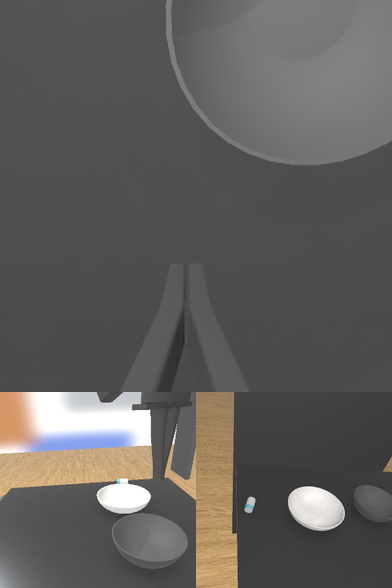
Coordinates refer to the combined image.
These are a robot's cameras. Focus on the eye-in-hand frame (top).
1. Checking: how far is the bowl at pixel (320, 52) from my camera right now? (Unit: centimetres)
Somewhere near 34.7 centimetres.
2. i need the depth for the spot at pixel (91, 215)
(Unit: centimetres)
About 40.9 centimetres.
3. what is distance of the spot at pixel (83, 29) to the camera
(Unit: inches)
13.4 inches from the camera.
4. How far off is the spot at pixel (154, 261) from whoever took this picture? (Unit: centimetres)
43.2 centimetres, roughly.
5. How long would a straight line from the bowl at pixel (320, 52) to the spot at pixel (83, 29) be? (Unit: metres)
0.162 metres or so.
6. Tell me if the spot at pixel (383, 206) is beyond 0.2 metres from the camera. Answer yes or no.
Yes.
